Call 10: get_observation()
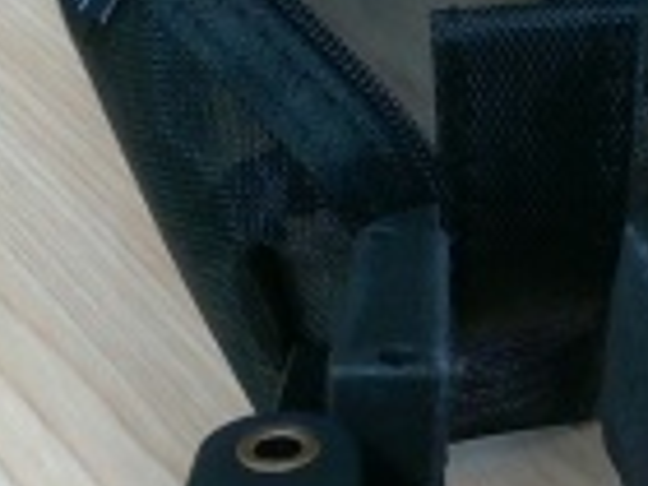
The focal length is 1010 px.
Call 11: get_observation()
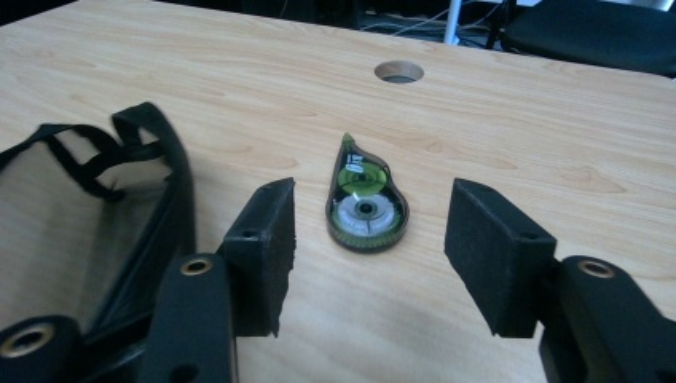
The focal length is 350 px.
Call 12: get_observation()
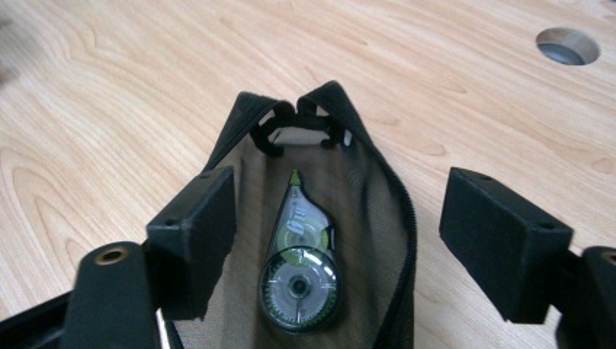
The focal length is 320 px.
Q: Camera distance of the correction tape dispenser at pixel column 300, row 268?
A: Approximately 17.9cm.
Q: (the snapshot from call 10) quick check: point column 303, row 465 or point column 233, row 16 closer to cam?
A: Point column 303, row 465.
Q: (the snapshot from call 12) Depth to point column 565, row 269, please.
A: Approximately 6.8cm.
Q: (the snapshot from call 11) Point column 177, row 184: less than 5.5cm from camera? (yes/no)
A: No.
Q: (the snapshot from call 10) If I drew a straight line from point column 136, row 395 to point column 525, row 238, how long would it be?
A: Approximately 9.1cm.
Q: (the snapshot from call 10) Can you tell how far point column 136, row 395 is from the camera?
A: Approximately 16.9cm.
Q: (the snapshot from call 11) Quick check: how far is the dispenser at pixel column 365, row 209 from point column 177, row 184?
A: Approximately 10.6cm.
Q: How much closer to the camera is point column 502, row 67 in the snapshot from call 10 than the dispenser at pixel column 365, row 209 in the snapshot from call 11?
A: 11.2cm.
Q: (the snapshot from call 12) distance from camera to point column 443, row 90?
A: Approximately 26.0cm.
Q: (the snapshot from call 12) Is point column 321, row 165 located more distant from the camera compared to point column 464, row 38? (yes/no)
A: No.
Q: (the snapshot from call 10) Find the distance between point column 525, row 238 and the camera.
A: Approximately 9.8cm.
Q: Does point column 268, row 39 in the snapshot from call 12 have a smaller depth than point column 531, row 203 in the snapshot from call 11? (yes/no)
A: No.
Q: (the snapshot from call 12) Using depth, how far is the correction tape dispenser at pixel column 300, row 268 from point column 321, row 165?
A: Approximately 8.1cm.
